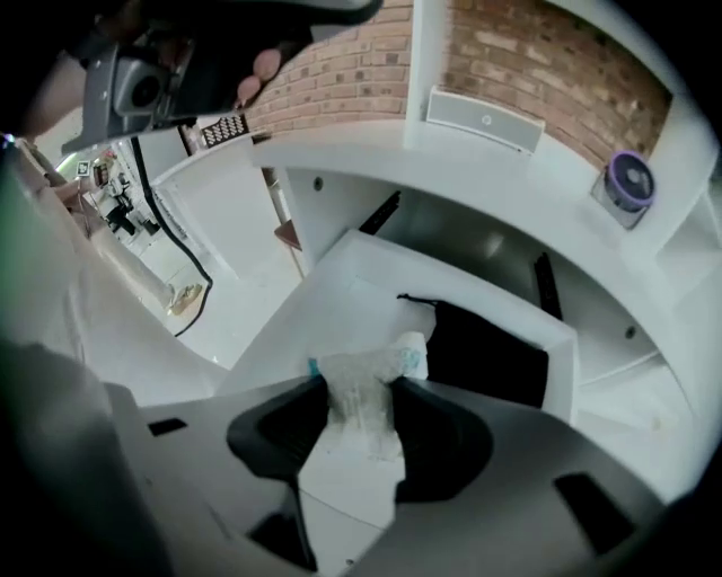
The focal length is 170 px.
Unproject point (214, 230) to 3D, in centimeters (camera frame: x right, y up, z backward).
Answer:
(-77.2, 31.2, -69.7)

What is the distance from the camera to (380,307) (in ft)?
0.759

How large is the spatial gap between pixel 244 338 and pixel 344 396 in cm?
88.3

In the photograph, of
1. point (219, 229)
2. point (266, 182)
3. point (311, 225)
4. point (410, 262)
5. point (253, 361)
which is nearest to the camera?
point (253, 361)

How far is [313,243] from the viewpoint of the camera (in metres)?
0.182

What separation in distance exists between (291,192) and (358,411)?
0.171 meters

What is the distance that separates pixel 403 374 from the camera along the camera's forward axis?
0.094 m

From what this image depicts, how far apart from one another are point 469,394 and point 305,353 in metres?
0.182

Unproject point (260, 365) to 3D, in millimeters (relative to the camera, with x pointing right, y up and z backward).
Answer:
(-95, -70, -136)

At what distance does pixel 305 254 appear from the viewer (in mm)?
193

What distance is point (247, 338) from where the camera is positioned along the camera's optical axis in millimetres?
734

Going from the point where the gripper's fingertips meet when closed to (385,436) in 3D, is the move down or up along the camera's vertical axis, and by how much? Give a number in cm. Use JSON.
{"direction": "down", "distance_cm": 3.7}

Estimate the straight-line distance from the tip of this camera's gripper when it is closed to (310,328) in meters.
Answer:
0.105

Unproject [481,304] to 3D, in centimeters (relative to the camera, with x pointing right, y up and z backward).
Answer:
(14.3, -1.8, -18.1)

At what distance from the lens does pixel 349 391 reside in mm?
94

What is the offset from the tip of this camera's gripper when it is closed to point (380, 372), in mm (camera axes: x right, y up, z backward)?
(18, 4, 11)

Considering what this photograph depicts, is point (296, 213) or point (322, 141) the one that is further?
point (296, 213)

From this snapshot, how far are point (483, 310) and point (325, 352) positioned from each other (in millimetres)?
201

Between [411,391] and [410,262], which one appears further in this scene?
[410,262]

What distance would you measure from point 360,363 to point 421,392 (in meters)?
0.040

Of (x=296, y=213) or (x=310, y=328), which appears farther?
(x=310, y=328)

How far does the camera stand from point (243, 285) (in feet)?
2.885

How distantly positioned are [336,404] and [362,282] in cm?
17.9

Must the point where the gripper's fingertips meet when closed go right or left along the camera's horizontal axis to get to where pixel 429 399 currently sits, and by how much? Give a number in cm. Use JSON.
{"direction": "right", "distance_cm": 3.6}

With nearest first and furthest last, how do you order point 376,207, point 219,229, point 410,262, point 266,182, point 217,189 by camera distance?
point 410,262
point 376,207
point 217,189
point 219,229
point 266,182

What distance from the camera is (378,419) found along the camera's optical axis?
3.47 inches

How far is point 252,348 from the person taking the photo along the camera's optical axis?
132 millimetres
